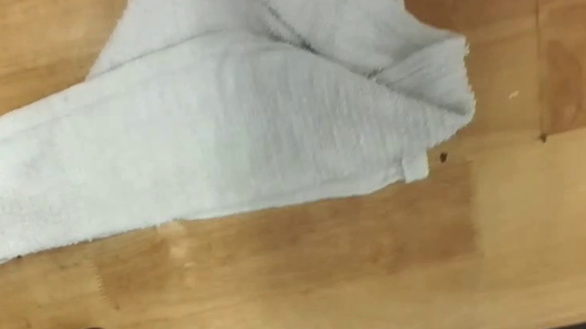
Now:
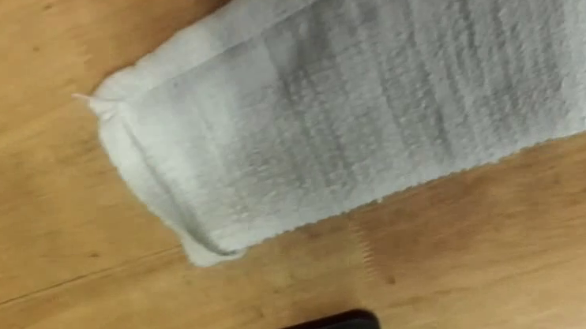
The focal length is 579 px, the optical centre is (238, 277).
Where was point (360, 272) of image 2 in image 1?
[95, 298]
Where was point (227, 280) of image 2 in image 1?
[4, 294]
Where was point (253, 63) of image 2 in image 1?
[14, 149]
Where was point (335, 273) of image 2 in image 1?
[78, 297]
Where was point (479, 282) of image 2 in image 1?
[175, 315]
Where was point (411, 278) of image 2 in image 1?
[130, 307]
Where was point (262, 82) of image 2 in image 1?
[20, 160]
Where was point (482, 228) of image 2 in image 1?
[171, 275]
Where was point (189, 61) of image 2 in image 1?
out of view
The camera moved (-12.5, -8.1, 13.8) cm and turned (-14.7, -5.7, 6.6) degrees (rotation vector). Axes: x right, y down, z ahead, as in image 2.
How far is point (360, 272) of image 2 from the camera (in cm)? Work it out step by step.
In image 1: (95, 298)
Lens distortion: small
Without the rotation = (95, 298) rotated by (14.7, 5.7, -6.6) degrees = (147, 162)
Parallax in x = 147 − 360 = -213 px
Pixels from centre = 147 − 238 = -91 px
Depth = (focal length × move right − pixels from centre × move ahead) ÷ parallax = (579 × (-12.5) − (-91) × 13.8) ÷ (-213) = (-7237.5 − (-1255.8)) ÷ (-213) = -5981.7 ÷ (-213) = 28.1 cm
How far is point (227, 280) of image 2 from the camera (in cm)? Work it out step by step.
In image 1: (4, 294)
Lens distortion: small
Without the rotation = (4, 294) rotated by (14.7, 5.7, -6.6) degrees = (60, 169)
Parallax in x = 60 − 227 = -167 px
Pixels from centre = 60 − 238 = -178 px
Depth = (focal length × move right − pixels from centre × move ahead) ÷ parallax = (579 × (-12.5) − (-178) × 13.8) ÷ (-167) = (-7237.5 − (-2456.4)) ÷ (-167) = -4781.1 ÷ (-167) = 28.6 cm
